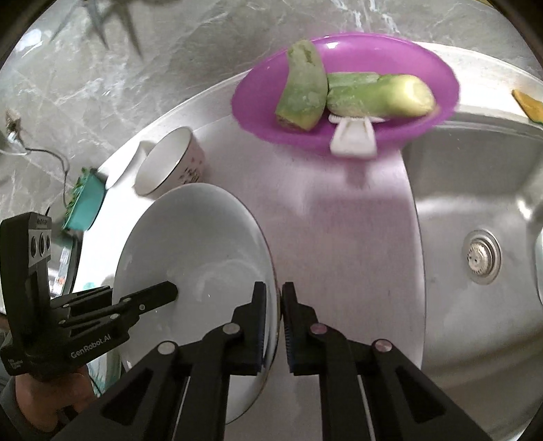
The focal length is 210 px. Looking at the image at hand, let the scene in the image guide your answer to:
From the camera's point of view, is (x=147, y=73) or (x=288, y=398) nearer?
(x=288, y=398)

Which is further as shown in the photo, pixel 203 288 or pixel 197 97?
pixel 197 97

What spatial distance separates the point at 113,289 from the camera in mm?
141

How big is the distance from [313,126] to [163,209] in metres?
0.17

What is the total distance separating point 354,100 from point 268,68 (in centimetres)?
12.2

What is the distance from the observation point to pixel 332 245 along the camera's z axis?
0.578 ft

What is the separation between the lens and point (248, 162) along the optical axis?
0.26m

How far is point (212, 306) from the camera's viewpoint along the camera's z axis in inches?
6.51

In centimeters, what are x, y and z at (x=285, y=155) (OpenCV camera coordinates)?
(1.6, -7.7, 24.3)

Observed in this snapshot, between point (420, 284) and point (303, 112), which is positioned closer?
point (420, 284)

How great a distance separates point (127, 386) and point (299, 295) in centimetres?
14.8

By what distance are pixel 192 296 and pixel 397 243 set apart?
0.18m

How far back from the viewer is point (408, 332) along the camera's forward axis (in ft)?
0.39

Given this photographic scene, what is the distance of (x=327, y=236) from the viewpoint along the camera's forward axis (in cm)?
18.1

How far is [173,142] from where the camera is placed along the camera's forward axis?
0.919ft

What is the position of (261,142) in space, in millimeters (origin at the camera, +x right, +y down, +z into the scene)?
(-14, -105, 272)

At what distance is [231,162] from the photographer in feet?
0.92

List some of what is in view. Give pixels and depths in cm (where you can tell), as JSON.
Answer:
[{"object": "round purple plastic plate", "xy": [363, 55]}, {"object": "steel sink", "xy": [478, 219]}, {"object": "white peeler", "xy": [354, 136], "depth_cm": 9.9}]
